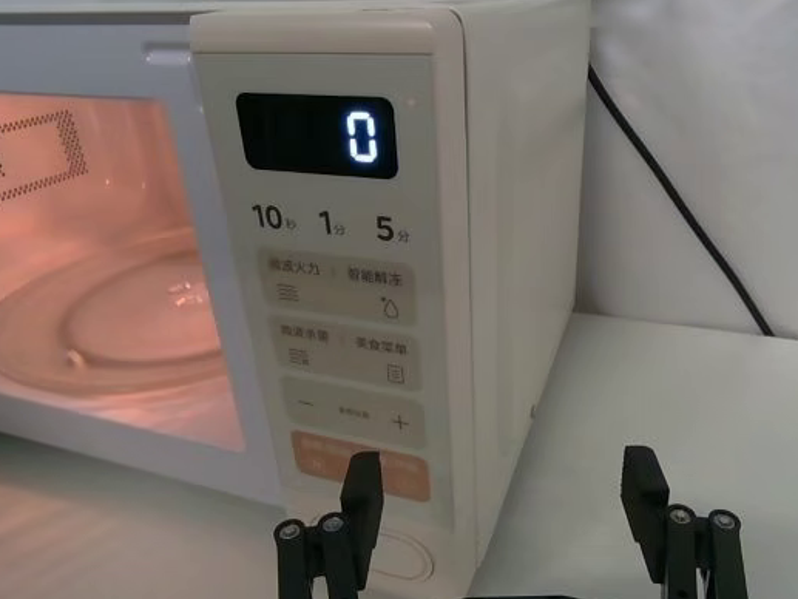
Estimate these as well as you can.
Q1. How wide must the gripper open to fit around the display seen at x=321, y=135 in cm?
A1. 2.3

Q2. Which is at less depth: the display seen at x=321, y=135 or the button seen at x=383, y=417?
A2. display

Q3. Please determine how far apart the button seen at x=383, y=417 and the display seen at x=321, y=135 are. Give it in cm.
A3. 10.3

